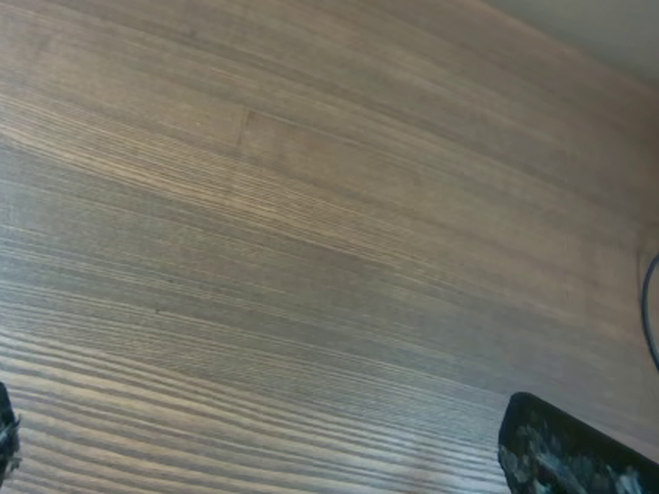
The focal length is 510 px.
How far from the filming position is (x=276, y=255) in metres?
0.383

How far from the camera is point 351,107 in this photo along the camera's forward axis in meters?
0.473

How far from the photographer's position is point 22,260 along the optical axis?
298 millimetres

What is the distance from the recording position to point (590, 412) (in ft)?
1.551

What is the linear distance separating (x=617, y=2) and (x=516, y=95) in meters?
0.200

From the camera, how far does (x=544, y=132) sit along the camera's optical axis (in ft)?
1.944

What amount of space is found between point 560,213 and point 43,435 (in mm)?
507

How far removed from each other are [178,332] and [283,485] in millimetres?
119

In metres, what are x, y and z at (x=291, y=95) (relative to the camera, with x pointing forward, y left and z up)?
(0.446, 0.034, 0.134)

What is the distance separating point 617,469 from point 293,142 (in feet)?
1.248

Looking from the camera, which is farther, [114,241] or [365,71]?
[365,71]

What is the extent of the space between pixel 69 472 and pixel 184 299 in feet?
0.401

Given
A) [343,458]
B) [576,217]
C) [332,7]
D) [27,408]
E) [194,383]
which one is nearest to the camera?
[27,408]

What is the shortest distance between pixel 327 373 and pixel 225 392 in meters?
0.077

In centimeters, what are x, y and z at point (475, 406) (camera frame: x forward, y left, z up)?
(41.9, -11.2, -12.5)

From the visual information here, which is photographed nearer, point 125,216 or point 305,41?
point 125,216

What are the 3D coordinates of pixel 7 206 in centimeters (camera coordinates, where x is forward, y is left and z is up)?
(30.4, 20.7, 2.6)

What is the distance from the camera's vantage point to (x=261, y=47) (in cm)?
45.1

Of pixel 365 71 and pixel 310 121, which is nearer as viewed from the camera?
pixel 310 121

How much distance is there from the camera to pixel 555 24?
0.687 meters

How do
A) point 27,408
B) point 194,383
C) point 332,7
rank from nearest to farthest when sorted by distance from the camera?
point 27,408
point 194,383
point 332,7

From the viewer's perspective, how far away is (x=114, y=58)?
14.87 inches

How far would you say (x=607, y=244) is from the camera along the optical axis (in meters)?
0.572
